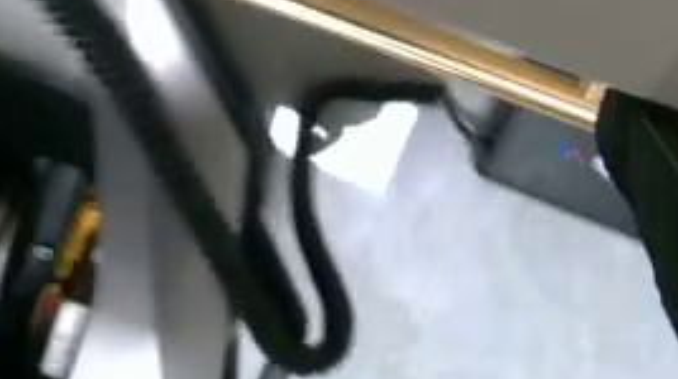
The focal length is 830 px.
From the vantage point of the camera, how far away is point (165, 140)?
0.461 m

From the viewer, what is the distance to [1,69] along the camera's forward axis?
45.6cm

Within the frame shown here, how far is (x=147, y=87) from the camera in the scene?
1.480 ft

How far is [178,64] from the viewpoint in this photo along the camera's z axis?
1.482ft

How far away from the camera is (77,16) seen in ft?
1.419

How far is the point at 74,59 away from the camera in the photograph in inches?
17.87
